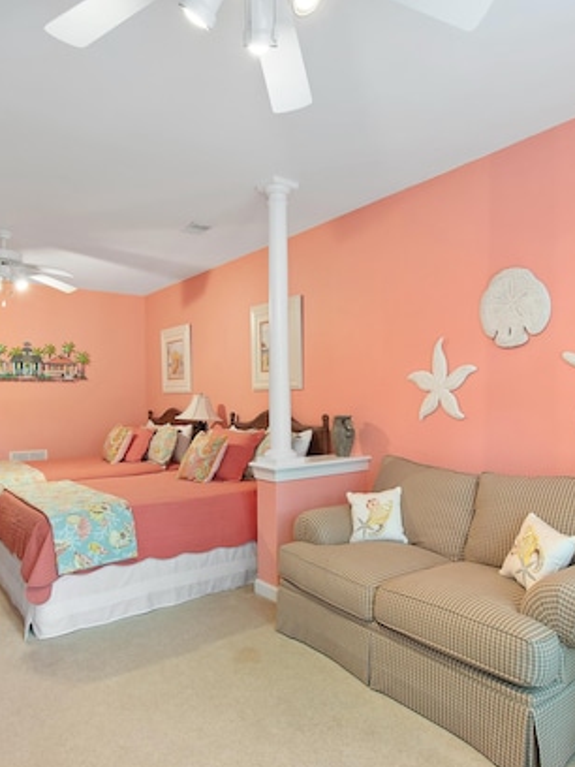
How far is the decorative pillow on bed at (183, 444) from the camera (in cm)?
538.3
